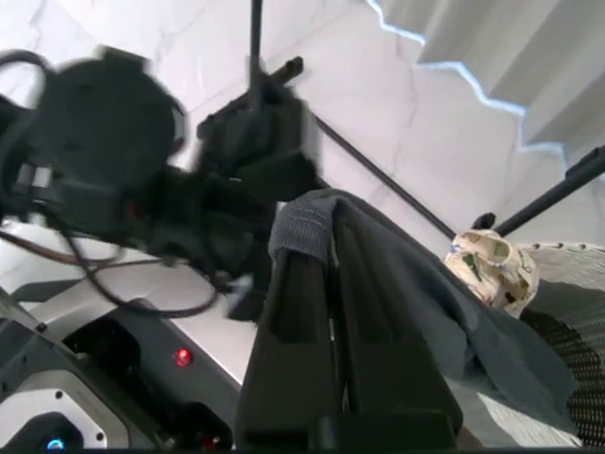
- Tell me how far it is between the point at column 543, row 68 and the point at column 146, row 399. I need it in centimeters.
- 127.6 centimeters
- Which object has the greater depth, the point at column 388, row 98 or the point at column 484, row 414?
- the point at column 388, row 98
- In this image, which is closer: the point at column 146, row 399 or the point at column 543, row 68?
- the point at column 146, row 399
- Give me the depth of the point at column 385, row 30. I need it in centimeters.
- 137.1 centimeters
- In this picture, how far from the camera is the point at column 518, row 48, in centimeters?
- 114.7 centimeters
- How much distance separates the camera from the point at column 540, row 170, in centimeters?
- 123.9 centimeters
